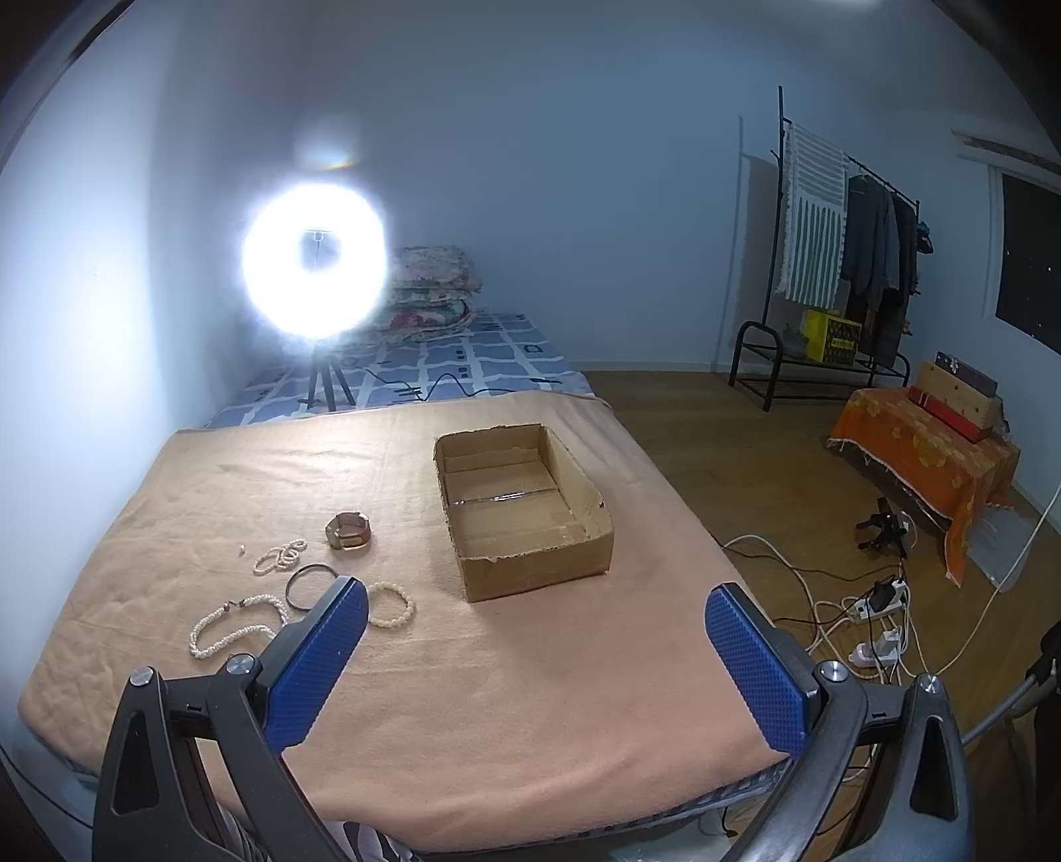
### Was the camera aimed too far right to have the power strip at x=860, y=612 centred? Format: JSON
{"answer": "no"}

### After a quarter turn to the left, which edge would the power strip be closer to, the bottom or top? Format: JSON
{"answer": "top"}

